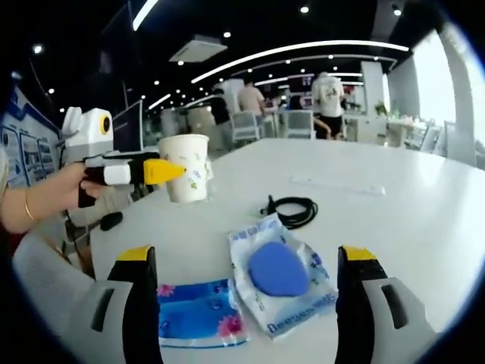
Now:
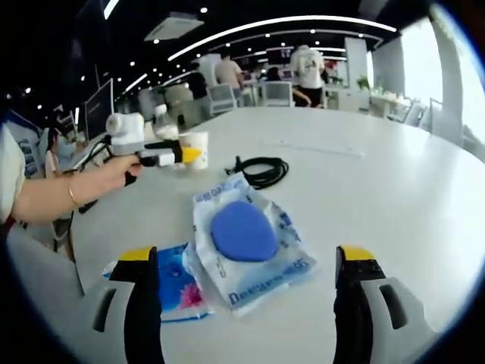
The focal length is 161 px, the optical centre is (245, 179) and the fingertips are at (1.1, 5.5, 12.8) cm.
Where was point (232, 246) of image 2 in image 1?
[269, 282]
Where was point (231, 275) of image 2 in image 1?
[269, 309]
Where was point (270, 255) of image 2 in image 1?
[303, 290]
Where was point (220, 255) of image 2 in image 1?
[258, 291]
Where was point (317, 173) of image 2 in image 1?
[343, 213]
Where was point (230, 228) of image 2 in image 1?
[267, 266]
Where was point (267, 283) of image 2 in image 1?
[300, 315]
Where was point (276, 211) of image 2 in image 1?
[309, 251]
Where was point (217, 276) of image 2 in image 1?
[257, 309]
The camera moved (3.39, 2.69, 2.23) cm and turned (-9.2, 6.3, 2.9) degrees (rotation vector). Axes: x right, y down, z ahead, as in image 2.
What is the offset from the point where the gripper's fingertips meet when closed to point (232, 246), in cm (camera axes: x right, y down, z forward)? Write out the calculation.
Same point in image 1: (269, 282)
Lens distortion: too large to triangulate
Estimated depth ≈ 18.2 cm
Right of the camera ≈ -1.6 cm
Down from the camera ≈ 8.2 cm
Offset = (right, down, depth) - fingertips = (-1.6, 8.2, 18.2) - (1.1, 5.5, 12.8) = (-2.7, 2.7, 5.4) cm
Between the fingers? no
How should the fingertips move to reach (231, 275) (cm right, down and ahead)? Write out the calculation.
Same point in image 1: (269, 309)
Lens distortion: too large to triangulate
Estimated depth ≈ 15.2 cm
Right of the camera ≈ -1.6 cm
Down from the camera ≈ 10.5 cm
Offset = (right, down, depth) - fingertips = (-1.6, 10.5, 15.2) - (1.1, 5.5, 12.8) = (-2.7, 5.0, 2.4) cm
Between the fingers? no
